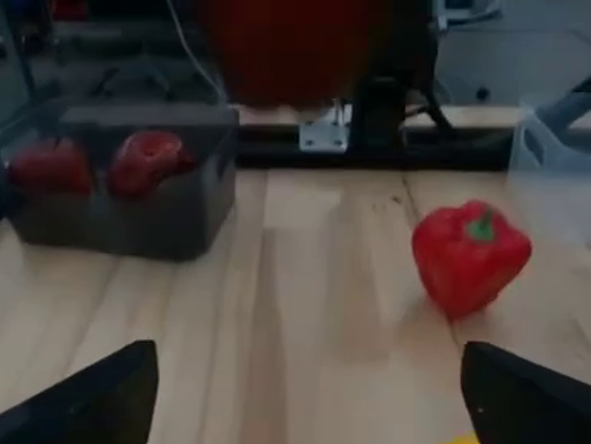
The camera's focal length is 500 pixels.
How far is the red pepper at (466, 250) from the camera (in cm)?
32.1
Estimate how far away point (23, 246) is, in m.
0.428
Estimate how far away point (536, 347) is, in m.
0.331
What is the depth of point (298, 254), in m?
0.416
